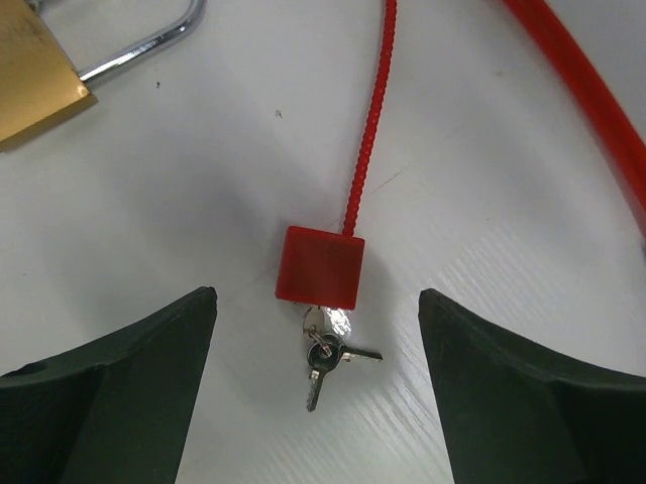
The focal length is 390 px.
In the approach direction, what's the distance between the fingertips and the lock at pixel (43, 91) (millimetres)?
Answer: Approx. 69 mm
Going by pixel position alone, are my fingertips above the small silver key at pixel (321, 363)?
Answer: Yes
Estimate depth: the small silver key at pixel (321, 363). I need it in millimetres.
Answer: Approx. 173 mm
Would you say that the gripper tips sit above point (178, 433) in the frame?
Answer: Yes
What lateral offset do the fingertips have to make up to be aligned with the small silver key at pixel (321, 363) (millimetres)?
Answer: Right by 2 mm
